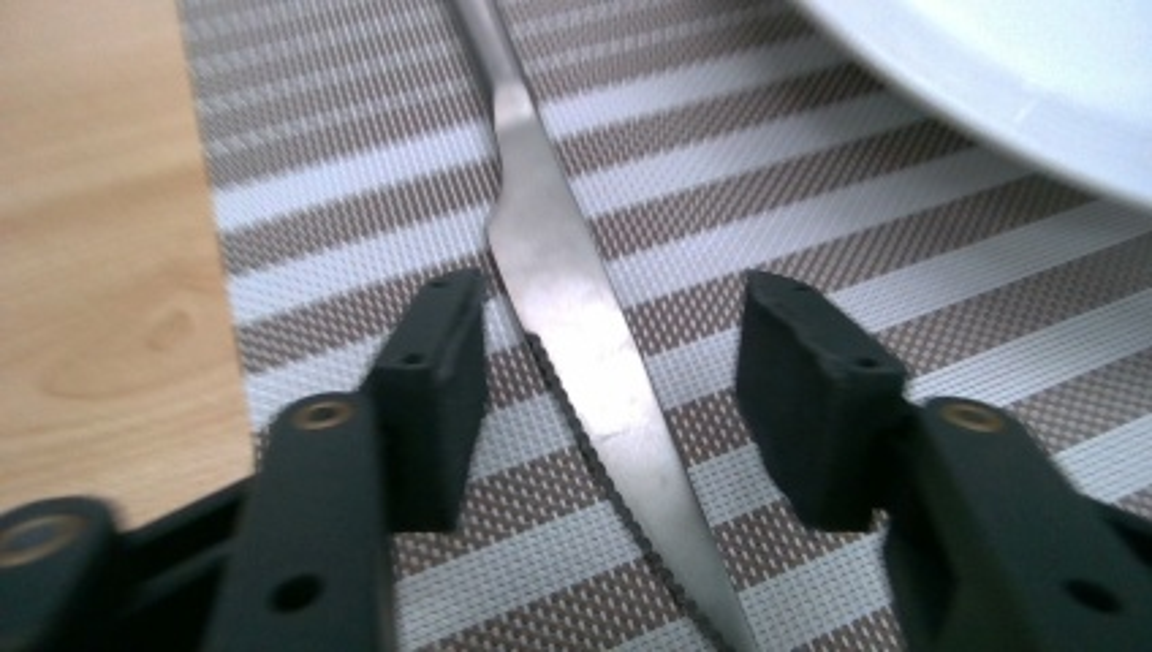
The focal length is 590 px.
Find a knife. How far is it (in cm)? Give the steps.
Position in the image: (544, 254)
Edge pixels: (537, 352), (623, 317)
Apparent size = √((623 - 537)² + (352 - 317)²) = 93 px
Actual size ≈ 1.9 cm
Depth = focal length × actual size / apparent size = 590 × 1.9 / 93 = 12.1 cm
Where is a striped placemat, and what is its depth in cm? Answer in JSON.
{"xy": [753, 161], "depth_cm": 13.7}
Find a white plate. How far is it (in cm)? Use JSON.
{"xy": [1031, 69], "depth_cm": 14.3}
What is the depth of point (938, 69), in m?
0.107
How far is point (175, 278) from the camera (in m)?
0.121
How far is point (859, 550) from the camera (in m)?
0.106
